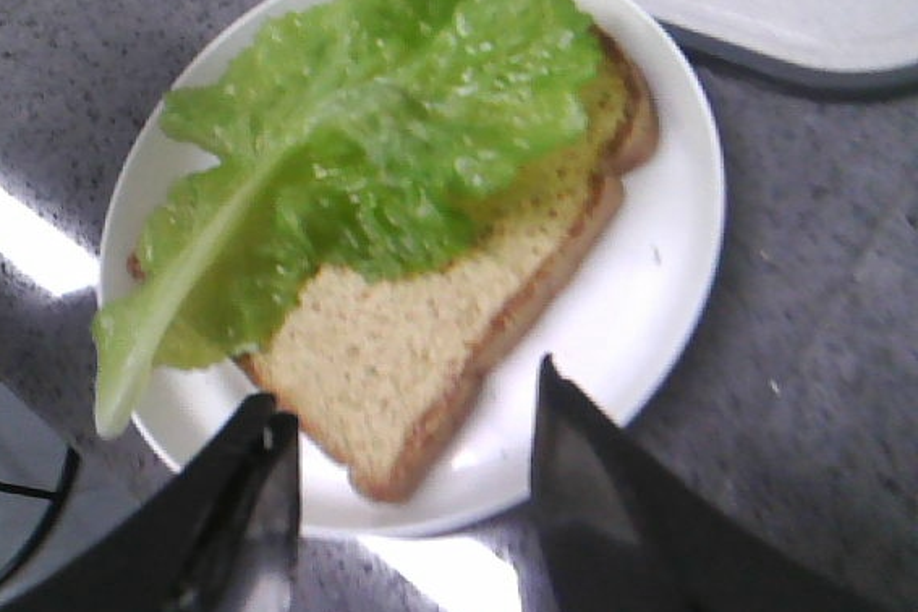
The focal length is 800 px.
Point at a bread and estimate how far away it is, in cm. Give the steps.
Position in the image: (379, 363)
Edges: (315, 439), (635, 66)
Apparent span = sqrt((635 - 315)^2 + (439 - 66)^2) = 491 px
Physical span ≈ 13.0 cm
Distance from the camera = focal length * physical span / apparent span = 800 * 13.0 / 491 = 21.2 cm
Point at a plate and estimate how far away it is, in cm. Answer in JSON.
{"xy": [617, 327], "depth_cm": 20.3}
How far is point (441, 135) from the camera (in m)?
0.203
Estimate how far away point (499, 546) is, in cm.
20.1
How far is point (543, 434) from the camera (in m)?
0.105
